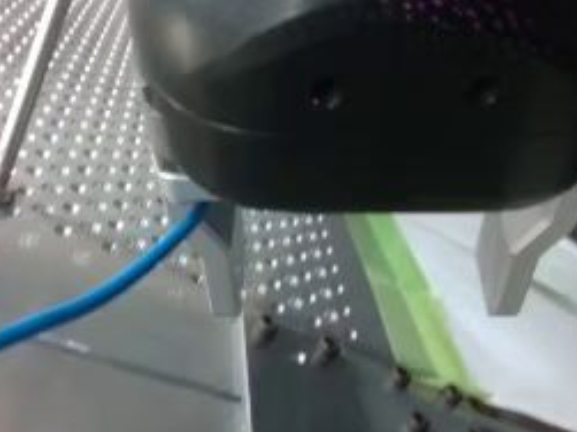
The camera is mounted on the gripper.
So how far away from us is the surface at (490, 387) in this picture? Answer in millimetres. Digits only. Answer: 361
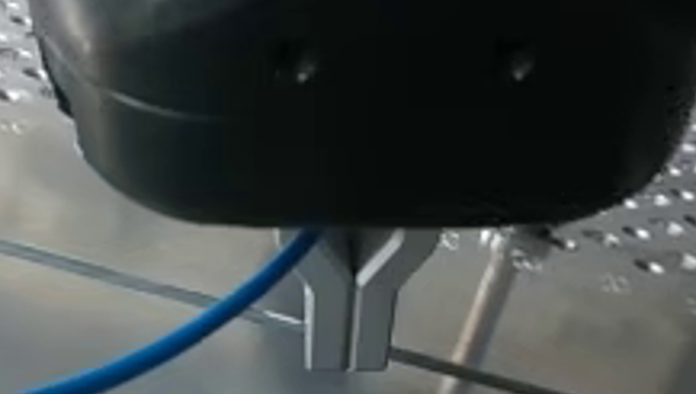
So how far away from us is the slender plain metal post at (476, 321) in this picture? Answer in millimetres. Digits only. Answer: 190
